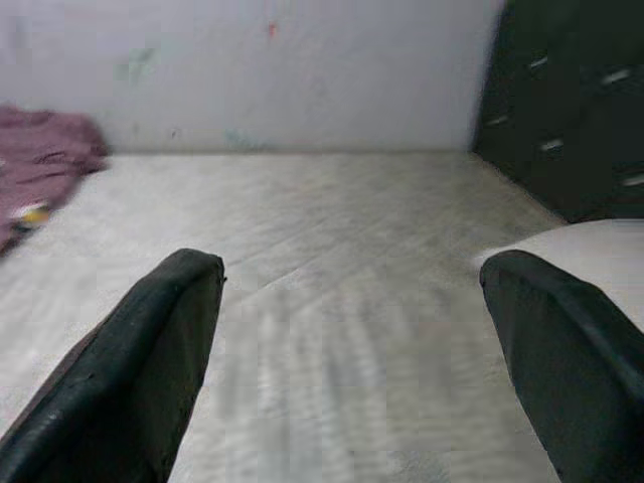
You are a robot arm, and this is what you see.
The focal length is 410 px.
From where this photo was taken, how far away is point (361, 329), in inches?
26.2
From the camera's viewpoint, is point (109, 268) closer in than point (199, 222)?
yep
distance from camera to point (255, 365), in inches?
23.4
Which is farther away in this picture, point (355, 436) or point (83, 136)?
point (83, 136)
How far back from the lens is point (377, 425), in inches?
20.4
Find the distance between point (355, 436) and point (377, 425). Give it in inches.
1.3
